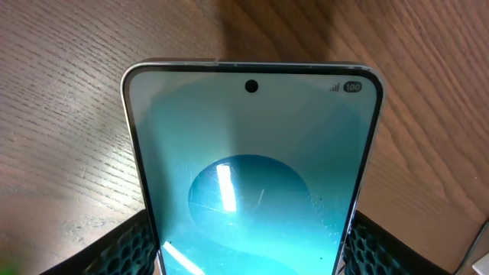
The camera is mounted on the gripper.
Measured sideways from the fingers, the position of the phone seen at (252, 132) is 0.3 centimeters right.
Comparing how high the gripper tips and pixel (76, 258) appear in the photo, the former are higher.
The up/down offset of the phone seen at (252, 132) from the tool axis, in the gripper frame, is 4.2 centimeters up.
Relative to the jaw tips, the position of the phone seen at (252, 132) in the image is higher.
